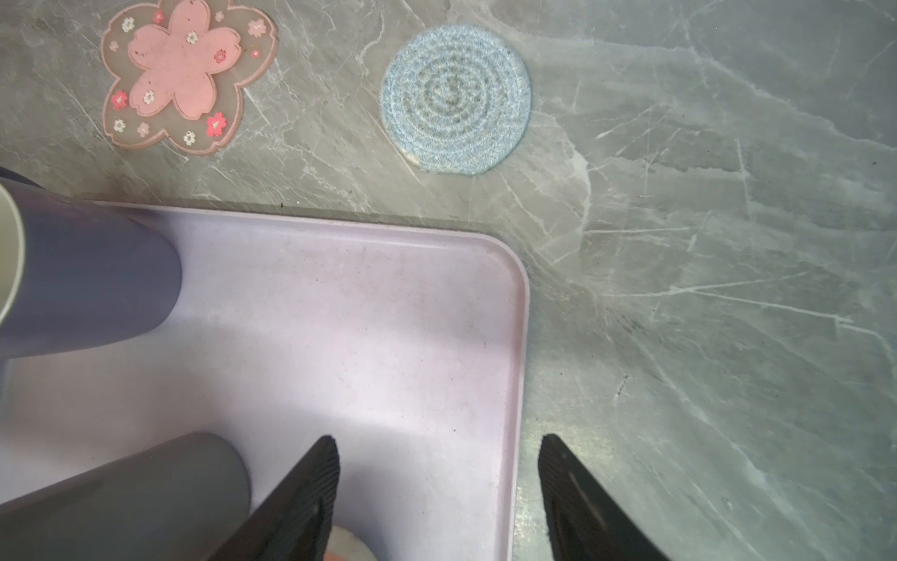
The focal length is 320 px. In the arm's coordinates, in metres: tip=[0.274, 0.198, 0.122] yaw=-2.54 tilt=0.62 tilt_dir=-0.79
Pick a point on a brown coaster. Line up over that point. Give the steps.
Brown coaster: pixel (185, 51)
Spot straight below the gripper: (456, 382)
Error right in the picture ~ -0.216 m
Error up in the picture ~ 0.238 m
Picture right, in the arm's axes = (cos(yaw), sin(yaw)) = (cos(-2.54), sin(-2.54)) = (-0.824, -0.566)
Picture up, in the arm's axes = (-sin(yaw), cos(yaw)) = (0.566, -0.824)
Move = error right * picture right + error up * picture up = -0.216 * (-0.824, -0.566) + 0.238 * (0.566, -0.824) = (0.313, -0.074) m
Target = tip + move = (0.274, 0.198) + (0.313, -0.074) = (0.587, 0.124) m
Length of the move = sqrt(0.313**2 + (-0.074)**2) = 0.322 m
Lined up before moving (within 0.02 m)? 0.322 >= 0.02, so no
